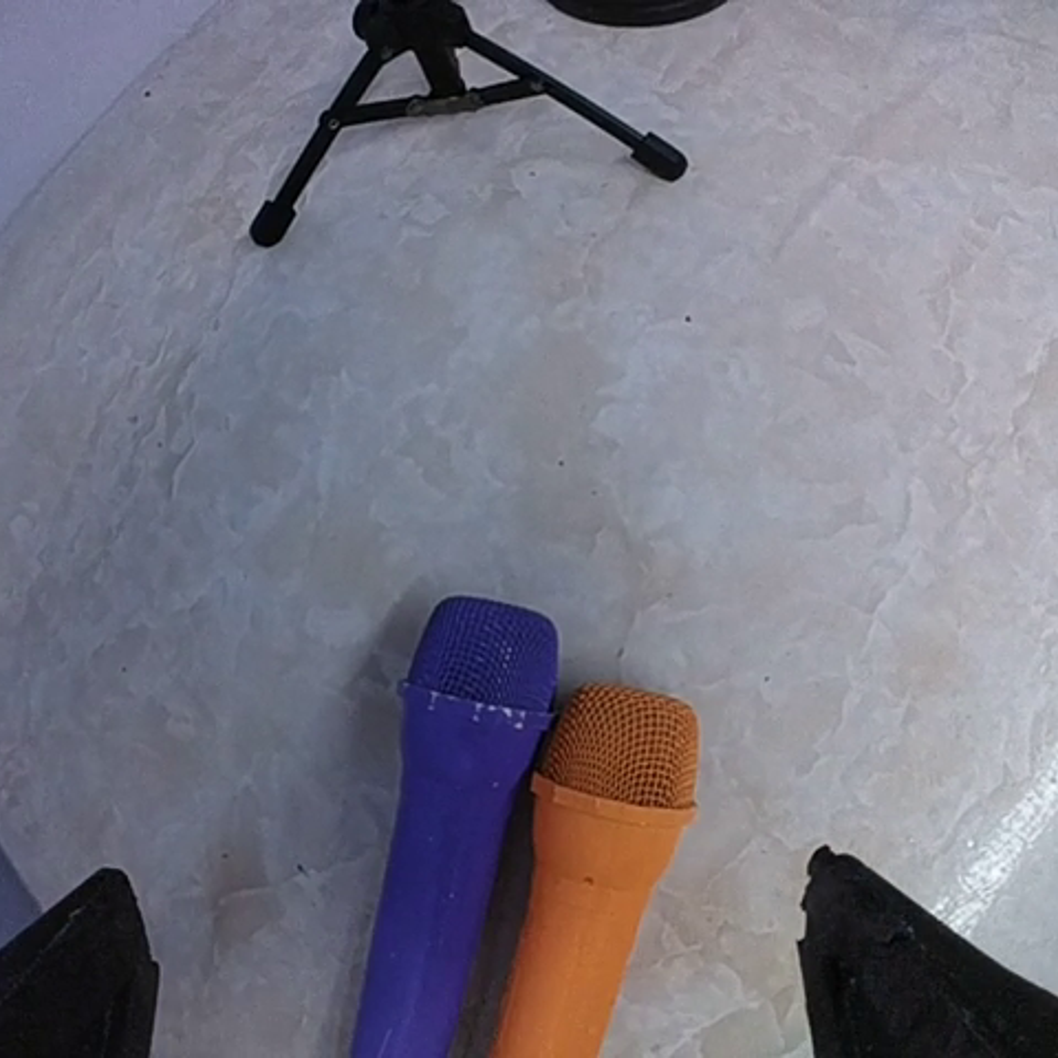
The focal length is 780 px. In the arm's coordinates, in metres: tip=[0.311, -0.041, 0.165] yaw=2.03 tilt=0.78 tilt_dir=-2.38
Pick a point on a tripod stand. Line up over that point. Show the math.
Tripod stand: at (426, 27)
Going straight down, the gripper lands at: (593, 828)
Offset right in the image ≈ -0.038 m
Offset up in the image ≈ 0.288 m
Image right, in the arm's axes = (cos(yaw), sin(yaw)) = (cos(2.03), sin(2.03)) = (-0.443, 0.896)
Image up, in the arm's axes = (-sin(yaw), cos(yaw)) = (-0.896, -0.443)
Move = offset right × image right + offset up × image up = -0.038 × (-0.443, 0.896) + 0.288 × (-0.896, -0.443) = (-0.241, -0.162) m
Goal = tip + move = (0.311, -0.041) + (-0.241, -0.162) = (0.070, -0.203) m
Length of the move = √((-0.241)² + (-0.162)²) = 0.290 m
Lined up before moving (within 0.02 m)? 0.290 ≥ 0.02, so no
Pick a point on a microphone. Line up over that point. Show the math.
Microphone: at (479, 688)
Going straight down, the gripper lands at: (593, 828)
Offset right in the image ≈ -0.031 m
Offset up in the image ≈ 0.040 m
Image right, in the arm's axes = (cos(yaw), sin(yaw)) = (cos(2.03), sin(2.03)) = (-0.443, 0.896)
Image up, in the arm's axes = (-sin(yaw), cos(yaw)) = (-0.896, -0.443)
Move = offset right × image right + offset up × image up = -0.031 × (-0.443, 0.896) + 0.040 × (-0.896, -0.443) = (-0.022, -0.045) m
Goal = tip + move = (0.311, -0.041) + (-0.022, -0.045) = (0.289, -0.086) m
Length of the move = √((-0.022)² + (-0.045)²) = 0.050 m
Lined up before moving (within 0.02 m)? 0.050 ≥ 0.02, so no
